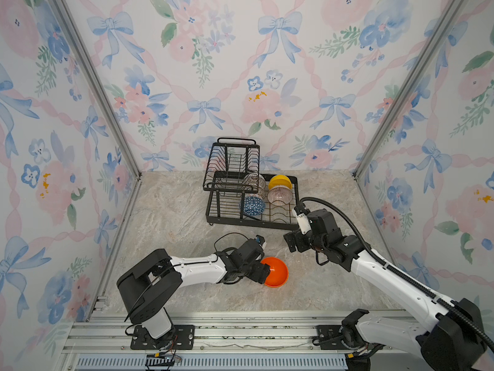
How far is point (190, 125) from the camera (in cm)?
104.6
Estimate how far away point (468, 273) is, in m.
0.670
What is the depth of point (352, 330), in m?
0.658
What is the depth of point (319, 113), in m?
1.005
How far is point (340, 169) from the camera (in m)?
1.250
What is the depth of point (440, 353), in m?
0.411
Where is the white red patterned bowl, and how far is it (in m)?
(257, 184), 0.846 m
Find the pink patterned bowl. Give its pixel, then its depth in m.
(280, 195), 1.098 m
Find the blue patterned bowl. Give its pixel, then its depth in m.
(254, 206), 1.057 m
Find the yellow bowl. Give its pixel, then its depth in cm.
(278, 180), 107.3 cm
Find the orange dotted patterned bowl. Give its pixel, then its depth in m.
(257, 190), 0.843 m
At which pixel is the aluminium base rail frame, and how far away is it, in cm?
(221, 340), 75.6 cm
